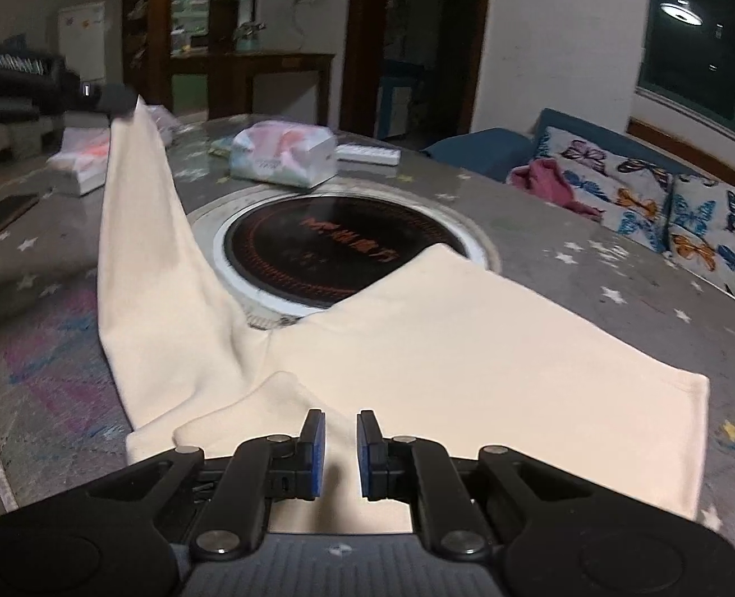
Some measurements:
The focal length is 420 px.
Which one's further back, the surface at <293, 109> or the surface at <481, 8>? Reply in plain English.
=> Comparing the surface at <293, 109> with the surface at <481, 8>, the object at greater depth is the surface at <293, 109>.
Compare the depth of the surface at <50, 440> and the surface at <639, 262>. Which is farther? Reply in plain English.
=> Out of the surface at <50, 440> and the surface at <639, 262>, the one further from the camera is the surface at <639, 262>.
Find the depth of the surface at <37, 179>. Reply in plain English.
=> The distance from the camera to the surface at <37, 179> is 51.5 cm.
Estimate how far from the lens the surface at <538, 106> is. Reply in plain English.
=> In camera coordinates, the surface at <538, 106> has a depth of 175.5 cm.
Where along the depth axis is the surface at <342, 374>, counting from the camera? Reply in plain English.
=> From the lens, the surface at <342, 374> is about 23.9 cm away.
